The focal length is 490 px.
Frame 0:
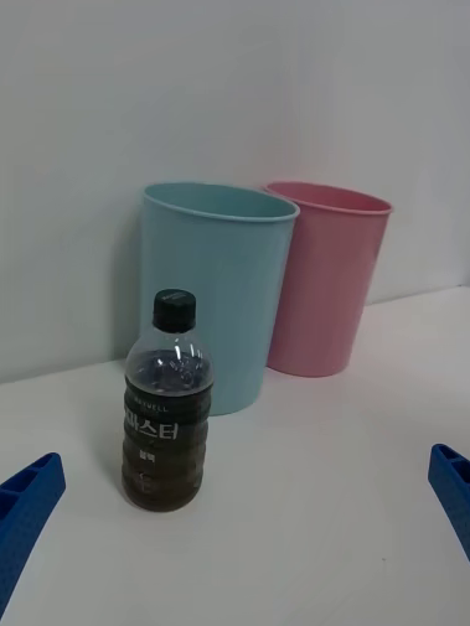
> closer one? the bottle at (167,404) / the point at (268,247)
the bottle at (167,404)
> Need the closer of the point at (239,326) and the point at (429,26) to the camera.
the point at (239,326)
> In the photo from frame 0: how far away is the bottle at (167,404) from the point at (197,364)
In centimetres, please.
3.8 centimetres
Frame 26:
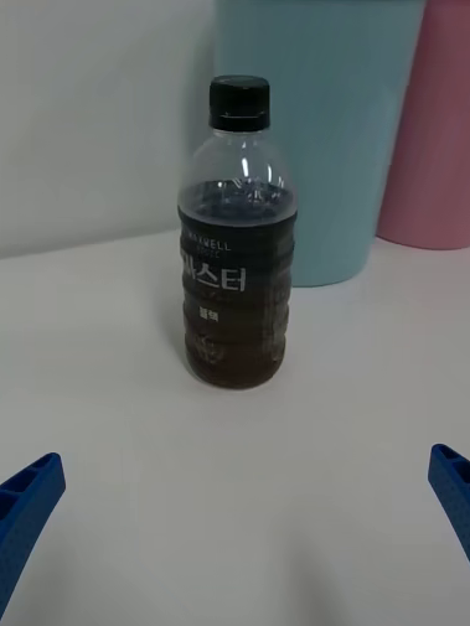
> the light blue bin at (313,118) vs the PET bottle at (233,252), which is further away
the light blue bin
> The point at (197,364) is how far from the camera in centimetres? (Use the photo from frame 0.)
36.9 centimetres
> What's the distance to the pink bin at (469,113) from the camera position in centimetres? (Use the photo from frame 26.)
43.1 centimetres
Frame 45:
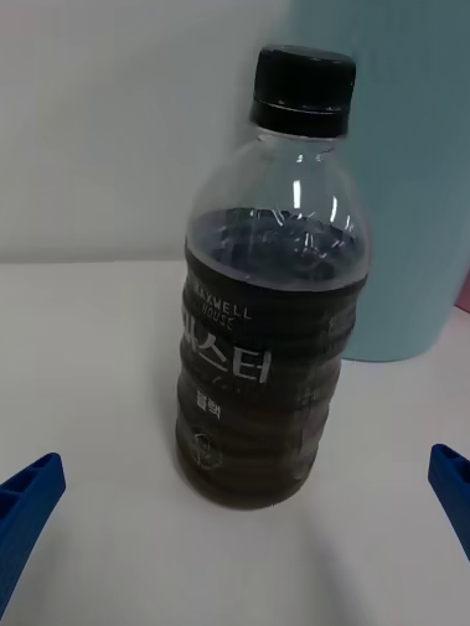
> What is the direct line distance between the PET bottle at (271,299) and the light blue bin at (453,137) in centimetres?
16.4 centimetres
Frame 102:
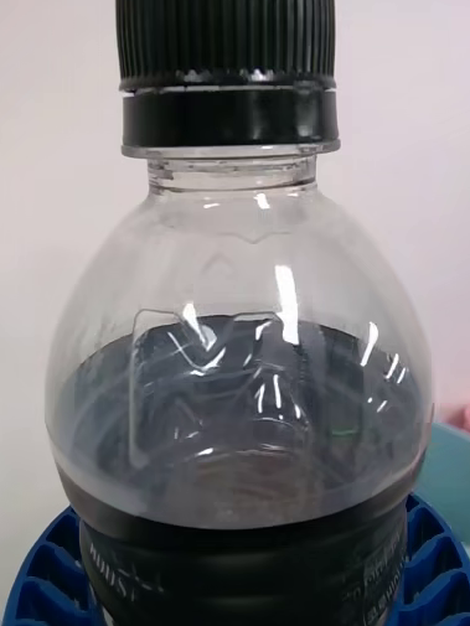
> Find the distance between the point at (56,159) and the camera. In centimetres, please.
28.0 centimetres
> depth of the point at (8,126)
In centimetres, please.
26.9 centimetres
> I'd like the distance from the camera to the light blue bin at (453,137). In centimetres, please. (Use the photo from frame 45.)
25.1 centimetres
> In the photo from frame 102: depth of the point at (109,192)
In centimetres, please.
29.2 centimetres
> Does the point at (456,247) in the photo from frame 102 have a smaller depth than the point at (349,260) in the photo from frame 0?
yes
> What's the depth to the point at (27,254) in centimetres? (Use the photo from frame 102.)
29.1 centimetres
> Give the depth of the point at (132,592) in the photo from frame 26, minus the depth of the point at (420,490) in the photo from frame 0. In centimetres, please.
-24.6 centimetres
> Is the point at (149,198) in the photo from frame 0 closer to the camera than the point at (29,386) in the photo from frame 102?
no
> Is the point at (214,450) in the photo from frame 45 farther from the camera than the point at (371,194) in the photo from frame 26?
no
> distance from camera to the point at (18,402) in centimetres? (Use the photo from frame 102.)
31.5 centimetres
